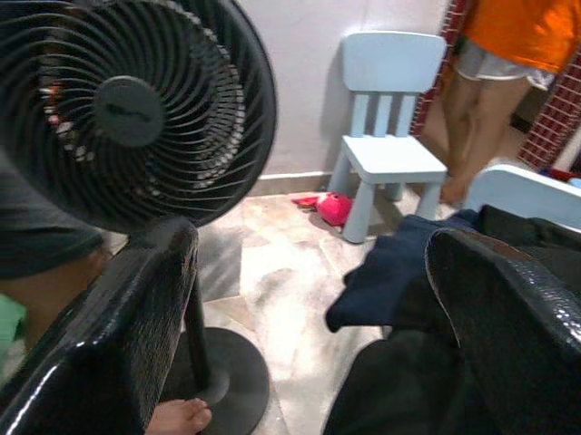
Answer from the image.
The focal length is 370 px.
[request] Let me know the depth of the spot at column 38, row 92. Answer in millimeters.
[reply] About 324 millimeters
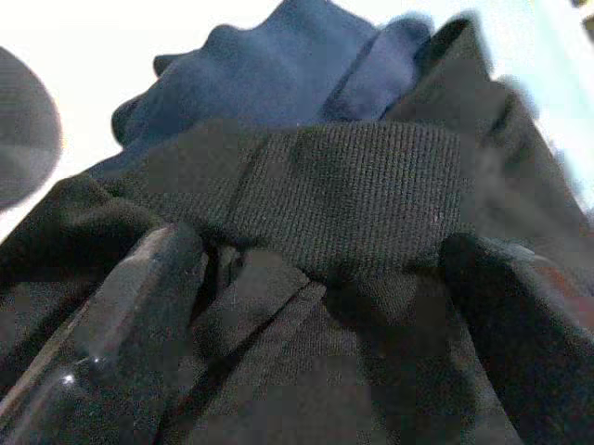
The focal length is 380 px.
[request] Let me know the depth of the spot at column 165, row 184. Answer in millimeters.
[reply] About 110 millimeters
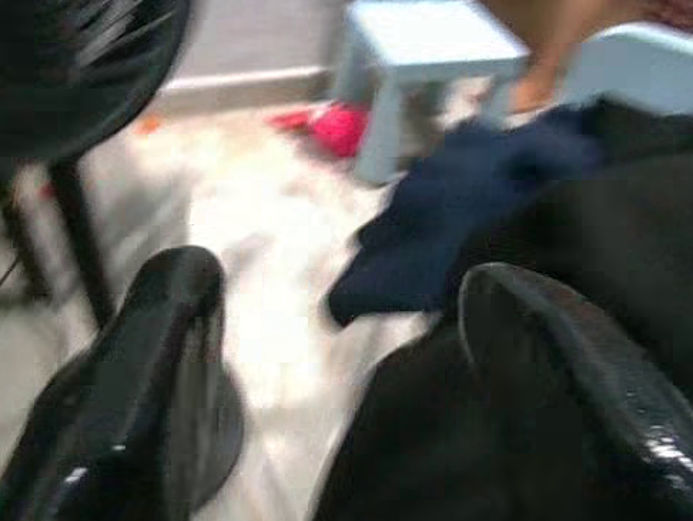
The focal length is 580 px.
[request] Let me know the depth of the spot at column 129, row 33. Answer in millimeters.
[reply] About 287 millimeters
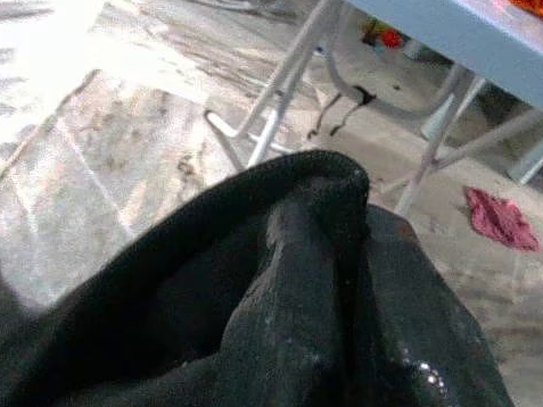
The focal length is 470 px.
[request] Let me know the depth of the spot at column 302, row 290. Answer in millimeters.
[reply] About 65 millimeters
